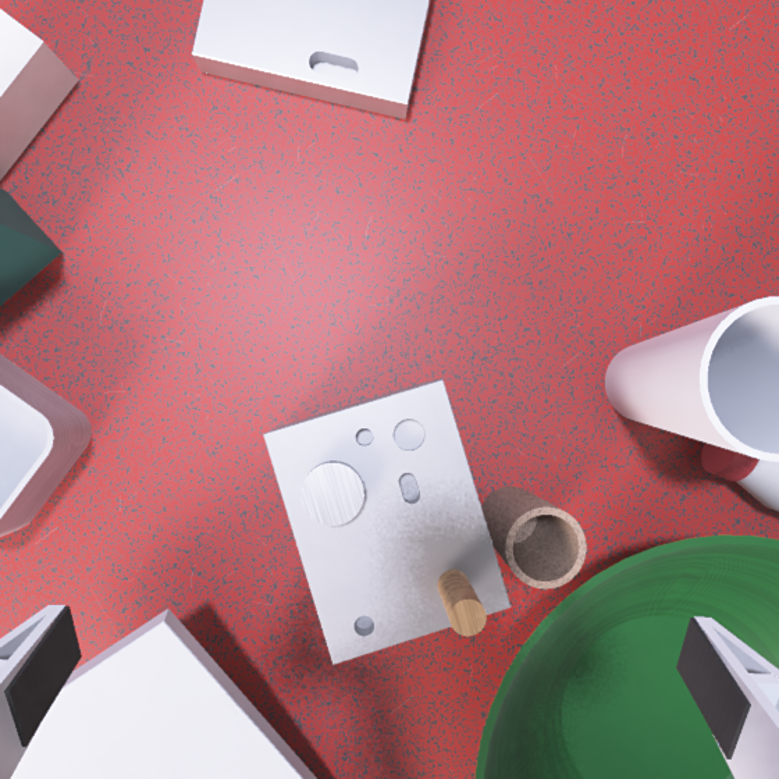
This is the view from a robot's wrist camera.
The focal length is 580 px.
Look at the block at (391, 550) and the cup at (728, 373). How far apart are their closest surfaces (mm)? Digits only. 93
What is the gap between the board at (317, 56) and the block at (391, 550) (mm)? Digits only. 152
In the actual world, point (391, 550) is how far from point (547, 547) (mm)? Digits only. 96
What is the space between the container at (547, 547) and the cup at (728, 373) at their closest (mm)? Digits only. 63
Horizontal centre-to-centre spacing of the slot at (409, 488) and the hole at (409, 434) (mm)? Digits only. 24
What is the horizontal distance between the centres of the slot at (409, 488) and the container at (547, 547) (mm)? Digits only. 71
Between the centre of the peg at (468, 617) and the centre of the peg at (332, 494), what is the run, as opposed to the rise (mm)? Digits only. 69
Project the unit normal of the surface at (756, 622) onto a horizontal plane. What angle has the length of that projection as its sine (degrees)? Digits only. 43
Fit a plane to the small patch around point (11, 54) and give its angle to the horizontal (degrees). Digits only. 0
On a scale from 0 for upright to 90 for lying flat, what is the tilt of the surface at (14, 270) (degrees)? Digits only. 0
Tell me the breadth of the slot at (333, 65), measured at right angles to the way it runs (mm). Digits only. 12
